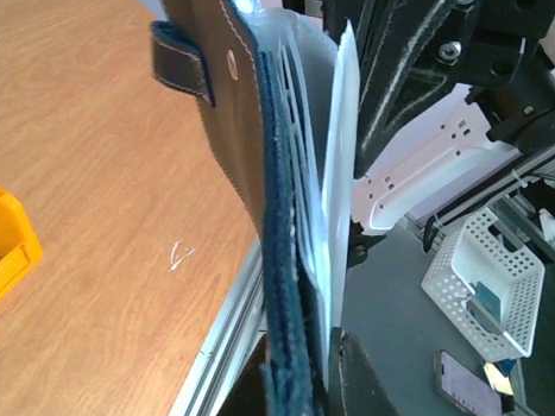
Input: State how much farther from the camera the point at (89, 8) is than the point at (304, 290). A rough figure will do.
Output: About 62 centimeters
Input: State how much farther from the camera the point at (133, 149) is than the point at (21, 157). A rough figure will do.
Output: About 10 centimeters
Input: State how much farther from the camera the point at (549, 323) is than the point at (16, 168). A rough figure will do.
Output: About 257 centimeters
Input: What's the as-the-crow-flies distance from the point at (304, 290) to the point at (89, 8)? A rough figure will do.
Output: About 75 centimeters
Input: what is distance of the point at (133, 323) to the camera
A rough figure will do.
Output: About 49 centimeters
